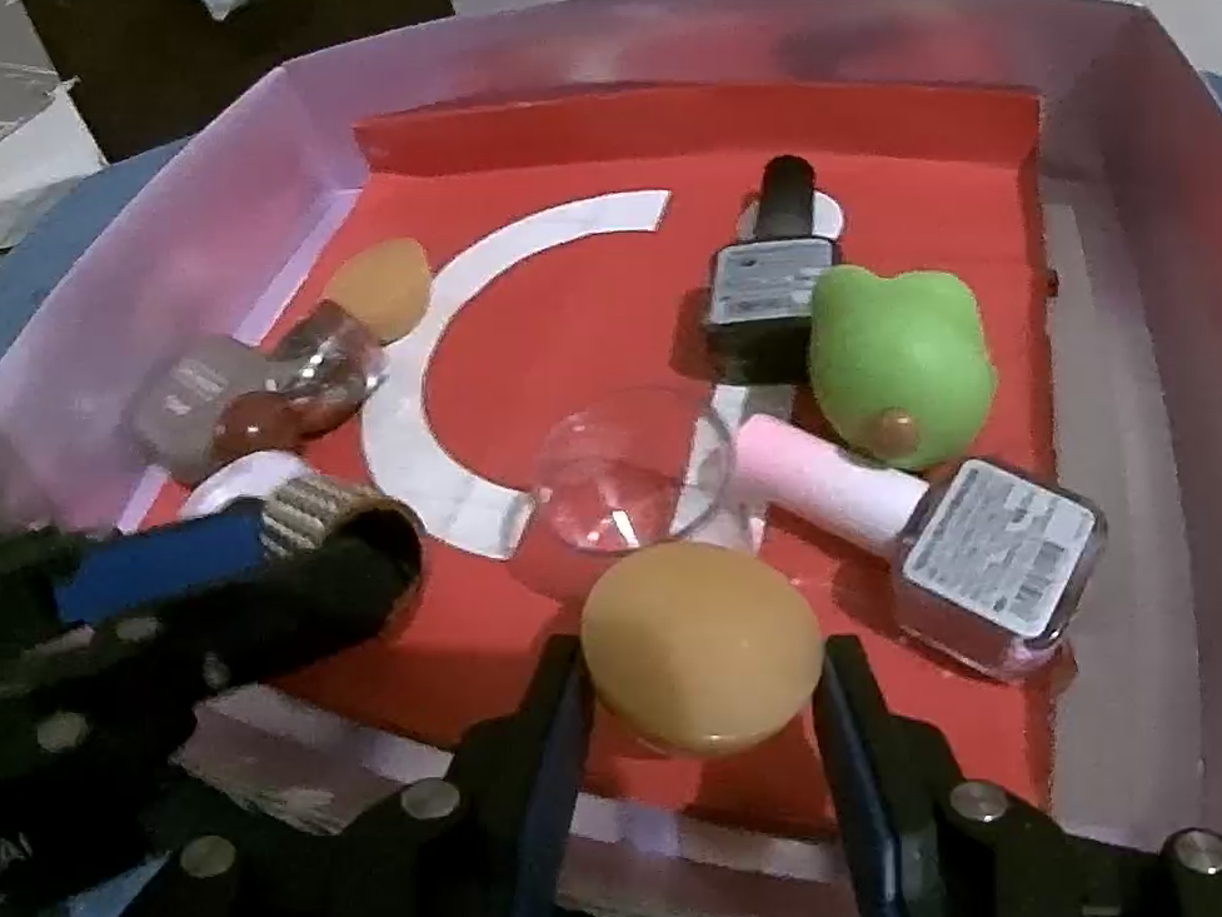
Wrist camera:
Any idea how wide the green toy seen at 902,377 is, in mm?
37mm.
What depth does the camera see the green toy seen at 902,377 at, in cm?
14.2cm.
